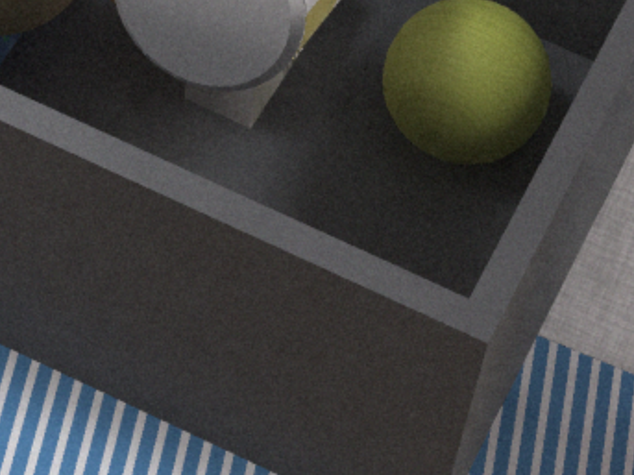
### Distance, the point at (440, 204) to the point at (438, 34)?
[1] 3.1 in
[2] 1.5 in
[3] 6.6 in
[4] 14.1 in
[1]

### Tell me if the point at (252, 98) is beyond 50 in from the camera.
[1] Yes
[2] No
[2]

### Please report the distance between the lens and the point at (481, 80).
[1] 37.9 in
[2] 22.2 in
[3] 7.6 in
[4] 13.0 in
[1]

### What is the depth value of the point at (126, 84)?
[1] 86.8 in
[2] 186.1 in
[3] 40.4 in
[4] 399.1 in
[3]

